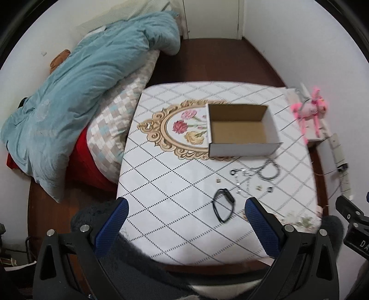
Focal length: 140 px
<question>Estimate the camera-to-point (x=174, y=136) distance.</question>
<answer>roughly 392 mm</answer>
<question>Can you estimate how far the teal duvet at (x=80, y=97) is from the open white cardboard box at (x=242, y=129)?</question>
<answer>roughly 505 mm</answer>
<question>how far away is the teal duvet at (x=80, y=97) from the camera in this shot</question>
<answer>roughly 323 mm</answer>
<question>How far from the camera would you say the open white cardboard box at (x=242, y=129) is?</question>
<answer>roughly 376 mm</answer>
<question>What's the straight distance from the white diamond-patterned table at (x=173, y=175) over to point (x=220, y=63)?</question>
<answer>roughly 1439 mm</answer>
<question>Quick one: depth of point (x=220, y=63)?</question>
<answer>roughly 1247 mm</answer>
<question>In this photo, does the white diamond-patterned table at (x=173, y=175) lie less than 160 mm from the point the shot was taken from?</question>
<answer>no</answer>
